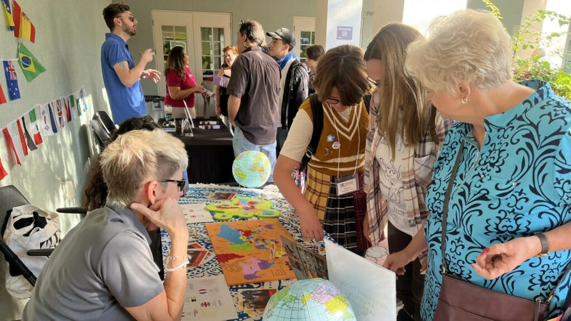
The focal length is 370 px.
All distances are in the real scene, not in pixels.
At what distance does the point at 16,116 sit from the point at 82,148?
175 cm

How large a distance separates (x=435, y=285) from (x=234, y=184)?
1515mm

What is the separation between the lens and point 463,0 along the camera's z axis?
3592 millimetres

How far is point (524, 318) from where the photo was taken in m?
0.86

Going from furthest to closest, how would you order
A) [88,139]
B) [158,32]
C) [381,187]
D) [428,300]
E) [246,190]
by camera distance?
1. [158,32]
2. [88,139]
3. [246,190]
4. [381,187]
5. [428,300]

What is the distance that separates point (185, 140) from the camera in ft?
11.6

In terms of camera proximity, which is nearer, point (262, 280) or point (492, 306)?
point (492, 306)

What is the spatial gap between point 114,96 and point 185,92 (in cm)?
137

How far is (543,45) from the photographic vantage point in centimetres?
339

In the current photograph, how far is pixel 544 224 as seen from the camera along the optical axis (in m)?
0.83

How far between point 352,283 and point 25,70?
218cm

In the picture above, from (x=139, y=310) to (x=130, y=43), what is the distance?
748cm

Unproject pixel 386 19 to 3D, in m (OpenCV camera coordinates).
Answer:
(1.04, -1.45, 3.81)

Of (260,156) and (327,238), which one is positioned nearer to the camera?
(327,238)

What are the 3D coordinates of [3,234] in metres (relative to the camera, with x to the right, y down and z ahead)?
(-1.17, 0.31, 1.53)

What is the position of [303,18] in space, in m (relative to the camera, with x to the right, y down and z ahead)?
(0.39, -3.08, 8.04)

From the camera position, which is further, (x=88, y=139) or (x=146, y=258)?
(x=88, y=139)

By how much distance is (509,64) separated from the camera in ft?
2.88

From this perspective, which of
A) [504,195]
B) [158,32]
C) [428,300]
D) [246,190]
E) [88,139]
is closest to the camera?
[504,195]

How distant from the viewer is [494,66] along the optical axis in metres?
0.85

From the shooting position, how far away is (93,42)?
181 inches

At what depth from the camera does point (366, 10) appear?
809cm

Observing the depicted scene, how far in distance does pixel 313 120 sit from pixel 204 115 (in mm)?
6257
